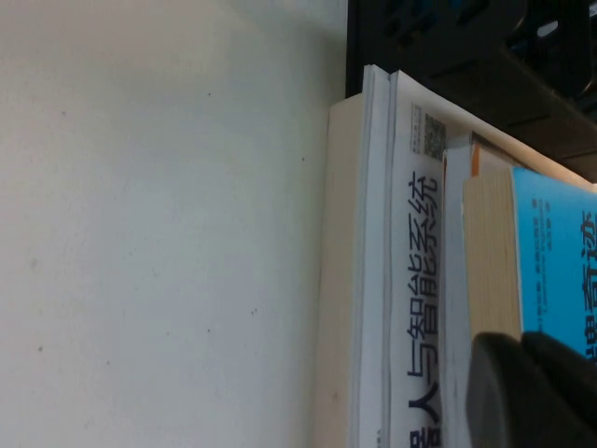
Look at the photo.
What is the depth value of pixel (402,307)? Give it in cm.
I'd estimate 25.9 cm.
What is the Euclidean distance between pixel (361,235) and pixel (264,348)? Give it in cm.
Roughly 6.8 cm in a straight line.
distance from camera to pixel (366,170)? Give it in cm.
It's about 26.2 cm away.
